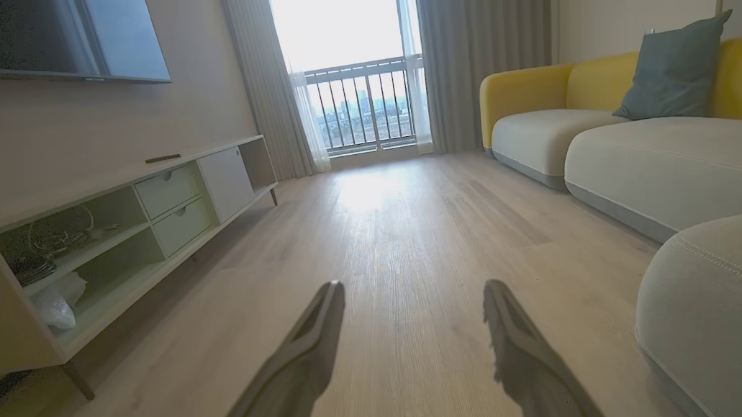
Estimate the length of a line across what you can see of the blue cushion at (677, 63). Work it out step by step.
Physical size ~ 36.6 cm
Edges: (639, 55), (716, 73)
Size in pixels = sqrt((716 - 639)**2 + (73 - 55)**2) = 79 px
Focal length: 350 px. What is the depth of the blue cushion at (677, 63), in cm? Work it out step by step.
Depth = focal length * physical size / size in pixels = 350 * 36.6 / 79 = 162.2 cm
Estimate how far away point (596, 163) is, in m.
1.453
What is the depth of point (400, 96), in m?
3.576
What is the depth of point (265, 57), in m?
3.063
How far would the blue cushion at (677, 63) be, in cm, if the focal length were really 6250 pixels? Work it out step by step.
Depth = focal length * physical size / size in pixels = 6250 * 36.6 / 79 = 2895.6 cm
